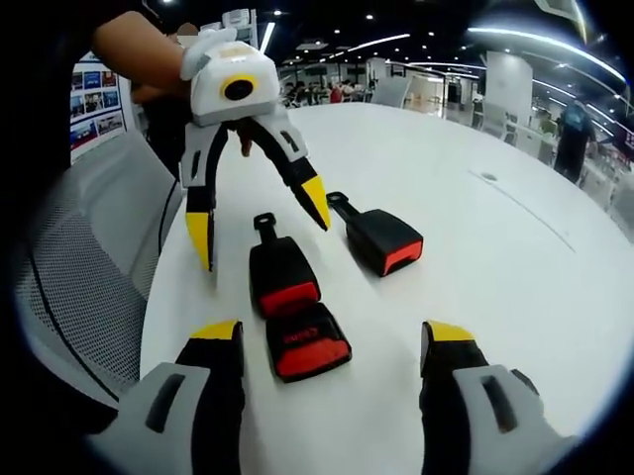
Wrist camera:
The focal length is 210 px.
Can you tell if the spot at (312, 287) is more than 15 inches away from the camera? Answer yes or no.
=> No.
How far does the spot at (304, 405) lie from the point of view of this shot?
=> It's roughly 4.3 inches from the lens.
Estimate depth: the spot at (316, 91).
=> Estimated at 179.3 inches.
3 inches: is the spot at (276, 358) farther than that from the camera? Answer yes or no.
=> Yes.
